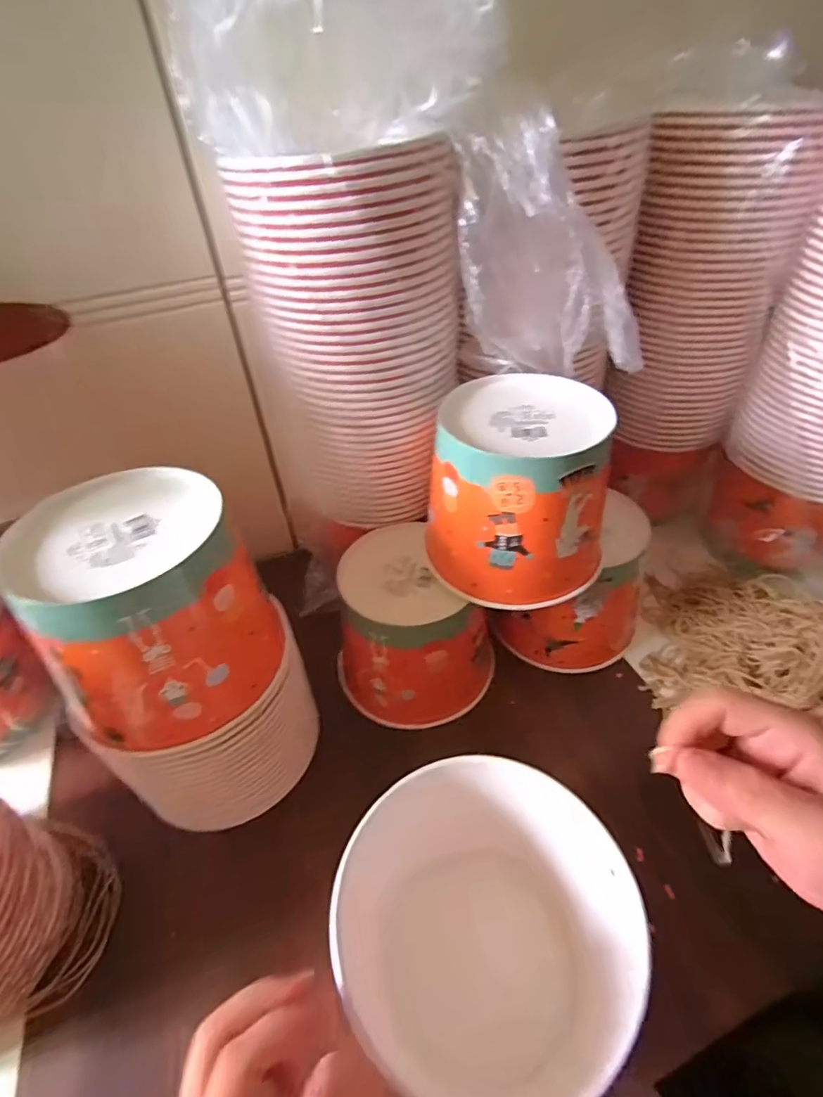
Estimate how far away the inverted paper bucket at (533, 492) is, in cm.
43.5
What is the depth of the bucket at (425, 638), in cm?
50.6
